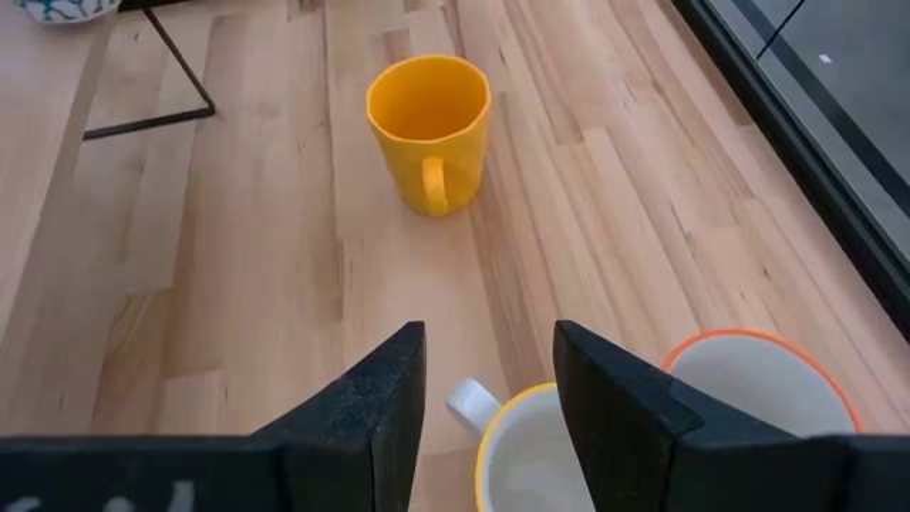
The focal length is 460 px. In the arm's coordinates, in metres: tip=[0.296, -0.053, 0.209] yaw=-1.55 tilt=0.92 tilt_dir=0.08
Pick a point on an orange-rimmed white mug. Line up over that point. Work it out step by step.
Orange-rimmed white mug: pixel (741, 364)
Going straight down, the gripper lands at: (498, 433)
Offset right in the image ≈ 0.122 m
Offset up in the image ≈ 0.033 m
Image right, in the arm's axes = (cos(yaw), sin(yaw)) = (cos(-1.55), sin(-1.55)) = (0.021, -1.000)
Image up, in the arm's axes = (-sin(yaw), cos(yaw)) = (1.000, 0.021)
Move = offset right × image right + offset up × image up = 0.122 × (0.021, -1.000) + 0.033 × (1.000, 0.021) = (0.036, -0.121) m
New position = tip + move = (0.296, -0.053) + (0.036, -0.121) = (0.332, -0.174) m
Length of the move = √(0.036² + (-0.121)²) = 0.126 m
Lined up before the move (within 0.02 m)? 0.126 ≥ 0.02, so no
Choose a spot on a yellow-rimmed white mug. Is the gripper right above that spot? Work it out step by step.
Yellow-rimmed white mug: pixel (529, 478)
Going straight down, the gripper lands at: (498, 433)
Offset right in the image ≈ 0.017 m
Offset up in the image ≈ -0.011 m
Image right, in the arm's axes = (cos(yaw), sin(yaw)) = (cos(-1.55), sin(-1.55)) = (0.021, -1.000)
Image up, in the arm's axes = (-sin(yaw), cos(yaw)) = (1.000, 0.021)
Move = offset right × image right + offset up × image up = 0.017 × (0.021, -1.000) + (-0.011) × (1.000, 0.021) = (-0.011, -0.017) m
New position = tip + move = (0.296, -0.053) + (-0.011, -0.017) = (0.285, -0.070) m
Length of the move = √((-0.011)² + (-0.017)²) = 0.02025 m
Lined up (within 0.02 m)? 0.02025 ≥ 0.02, so no
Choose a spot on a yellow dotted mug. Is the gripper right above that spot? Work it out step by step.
Yellow dotted mug: pixel (428, 94)
Going straight down, the gripper lands at: (498, 433)
Offset right in the image ≈ -0.043 m
Offset up in the image ≈ 0.258 m
Image right, in the arm's axes = (cos(yaw), sin(yaw)) = (cos(-1.55), sin(-1.55)) = (0.021, -1.000)
Image up, in the arm's axes = (-sin(yaw), cos(yaw)) = (1.000, 0.021)
Move = offset right × image right + offset up × image up = -0.043 × (0.021, -1.000) + 0.258 × (1.000, 0.021) = (0.257, 0.048) m
New position = tip + move = (0.296, -0.053) + (0.257, 0.048) = (0.553, -0.005) m
Length of the move = √(0.257² + 0.048²) = 0.261 m
Lined up (within 0.02 m)? 0.261 ≥ 0.02, so no
